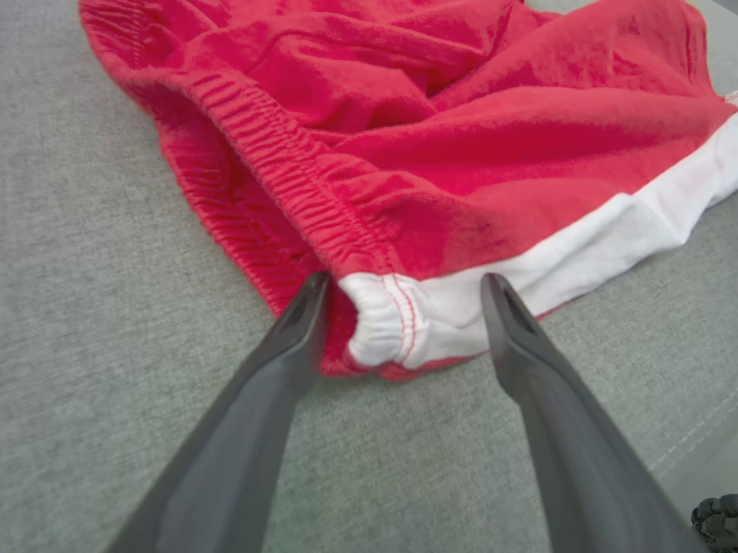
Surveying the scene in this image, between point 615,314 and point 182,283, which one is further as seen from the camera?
point 615,314

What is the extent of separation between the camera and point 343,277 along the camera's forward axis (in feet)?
0.313

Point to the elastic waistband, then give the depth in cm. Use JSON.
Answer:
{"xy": [274, 153], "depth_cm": 10.5}

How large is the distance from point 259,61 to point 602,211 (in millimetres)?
128

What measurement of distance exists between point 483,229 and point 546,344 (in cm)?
3.9

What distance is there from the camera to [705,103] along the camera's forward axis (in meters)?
0.166

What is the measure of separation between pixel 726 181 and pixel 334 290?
193 millimetres

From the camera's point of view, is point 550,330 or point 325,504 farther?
point 550,330

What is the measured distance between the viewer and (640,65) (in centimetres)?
17.8

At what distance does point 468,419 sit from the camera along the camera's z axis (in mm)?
109

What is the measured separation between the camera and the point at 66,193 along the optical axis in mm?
118

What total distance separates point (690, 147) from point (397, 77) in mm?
143

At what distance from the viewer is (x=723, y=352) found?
135 millimetres

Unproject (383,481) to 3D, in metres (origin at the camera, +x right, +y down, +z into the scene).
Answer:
(0.004, 0.054, 0.099)

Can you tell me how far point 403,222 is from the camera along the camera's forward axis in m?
0.103

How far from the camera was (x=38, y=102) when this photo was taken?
0.134 meters

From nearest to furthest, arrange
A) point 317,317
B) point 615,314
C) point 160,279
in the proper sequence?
point 317,317 → point 160,279 → point 615,314

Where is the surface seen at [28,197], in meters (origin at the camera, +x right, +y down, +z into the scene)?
(-0.103, -0.024, 0.115)
